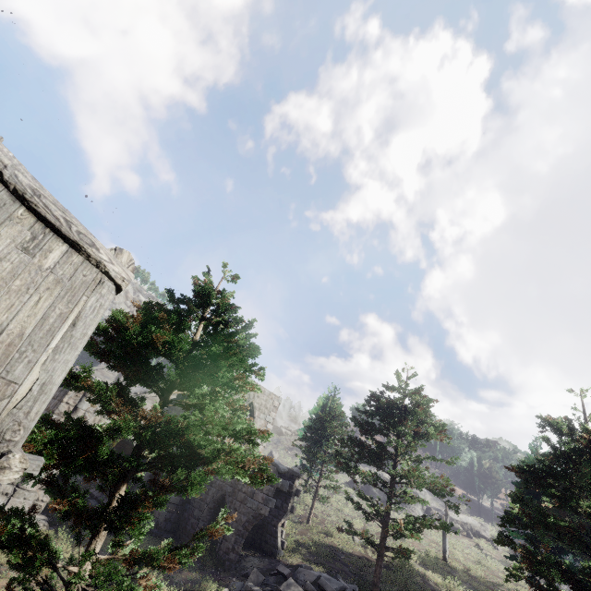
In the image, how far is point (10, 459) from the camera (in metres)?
3.30

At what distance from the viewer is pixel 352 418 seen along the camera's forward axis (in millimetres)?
16922

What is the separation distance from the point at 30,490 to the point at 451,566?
29.5 meters

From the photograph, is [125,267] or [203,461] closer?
[125,267]

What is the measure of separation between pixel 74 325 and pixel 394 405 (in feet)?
56.6

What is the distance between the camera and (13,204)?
150 inches

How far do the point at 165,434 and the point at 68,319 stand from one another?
9.75 ft

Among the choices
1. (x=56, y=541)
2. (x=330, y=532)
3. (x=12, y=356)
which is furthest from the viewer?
(x=330, y=532)

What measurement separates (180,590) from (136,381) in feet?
35.7

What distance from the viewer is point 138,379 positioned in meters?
6.67

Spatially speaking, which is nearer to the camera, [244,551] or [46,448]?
[46,448]

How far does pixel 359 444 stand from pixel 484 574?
22982 millimetres

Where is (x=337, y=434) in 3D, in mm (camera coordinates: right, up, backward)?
(3657, -12096, -25719)

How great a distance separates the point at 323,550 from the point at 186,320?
61.5ft

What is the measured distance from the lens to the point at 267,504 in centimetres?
1441

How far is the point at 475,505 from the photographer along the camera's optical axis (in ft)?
193

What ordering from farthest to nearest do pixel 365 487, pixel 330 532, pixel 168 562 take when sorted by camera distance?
pixel 365 487, pixel 330 532, pixel 168 562

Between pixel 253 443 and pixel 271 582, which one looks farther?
pixel 271 582

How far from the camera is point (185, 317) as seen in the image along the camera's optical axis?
7.84 m

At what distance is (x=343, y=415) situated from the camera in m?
25.2

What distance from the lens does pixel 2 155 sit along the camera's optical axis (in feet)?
12.3

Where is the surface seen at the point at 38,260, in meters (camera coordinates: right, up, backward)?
(-3.39, 0.46, -3.90)

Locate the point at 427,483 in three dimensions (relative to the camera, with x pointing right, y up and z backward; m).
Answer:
(6.69, -9.55, -15.02)
